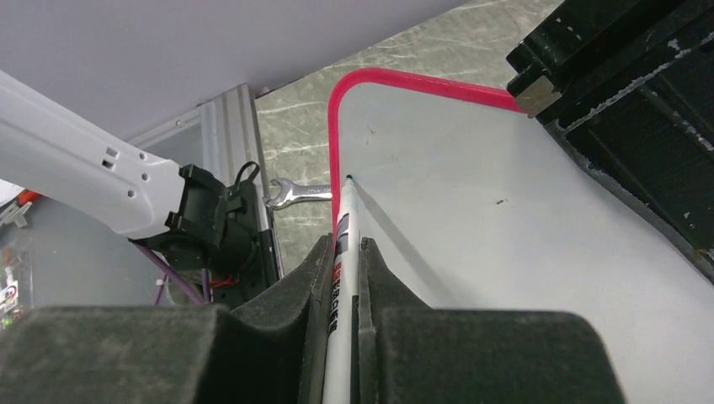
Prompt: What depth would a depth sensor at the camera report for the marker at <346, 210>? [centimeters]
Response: 15.8 centimetres.

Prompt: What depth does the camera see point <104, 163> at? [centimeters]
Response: 26.7 centimetres.

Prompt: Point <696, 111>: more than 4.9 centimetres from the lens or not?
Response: Yep.

